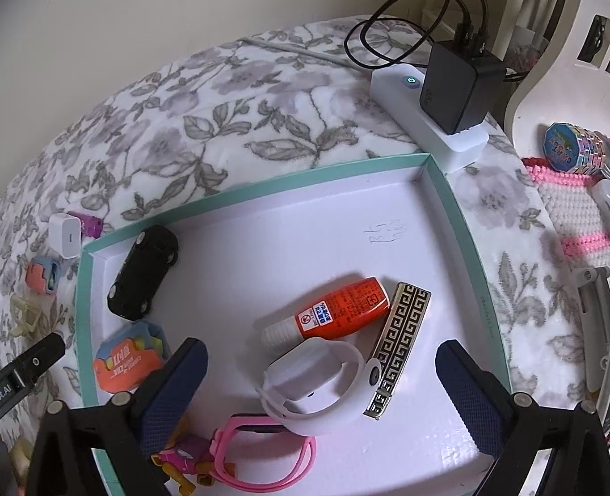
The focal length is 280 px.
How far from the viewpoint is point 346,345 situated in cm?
13.5

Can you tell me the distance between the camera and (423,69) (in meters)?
0.24

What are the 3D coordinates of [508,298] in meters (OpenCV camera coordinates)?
(0.144, 0.034, 0.154)

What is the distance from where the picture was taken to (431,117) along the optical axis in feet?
0.59

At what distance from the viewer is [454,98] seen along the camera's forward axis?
0.14 meters

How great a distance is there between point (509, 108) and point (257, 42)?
322 mm

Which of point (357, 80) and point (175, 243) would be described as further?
point (357, 80)

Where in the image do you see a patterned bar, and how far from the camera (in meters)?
(399,347), 0.140 meters

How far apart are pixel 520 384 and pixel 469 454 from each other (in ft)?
0.20

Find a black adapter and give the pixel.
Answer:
(457, 79)

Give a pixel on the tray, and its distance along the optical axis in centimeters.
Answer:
(471,235), 14.3 centimeters

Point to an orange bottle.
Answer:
[337, 314]

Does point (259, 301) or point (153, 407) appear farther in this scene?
point (259, 301)

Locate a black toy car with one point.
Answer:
[142, 273]

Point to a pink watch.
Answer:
[265, 450]

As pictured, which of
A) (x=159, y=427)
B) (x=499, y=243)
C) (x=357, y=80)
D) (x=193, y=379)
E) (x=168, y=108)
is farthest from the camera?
(x=168, y=108)

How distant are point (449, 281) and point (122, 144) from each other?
367 mm

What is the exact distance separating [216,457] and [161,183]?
22.4 centimetres

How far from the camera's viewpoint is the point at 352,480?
126 millimetres

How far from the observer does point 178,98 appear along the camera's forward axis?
10.91 inches

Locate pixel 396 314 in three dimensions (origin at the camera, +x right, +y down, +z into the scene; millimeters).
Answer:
(51, 37, 147)

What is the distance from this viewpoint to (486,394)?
61 millimetres

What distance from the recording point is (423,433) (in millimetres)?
131
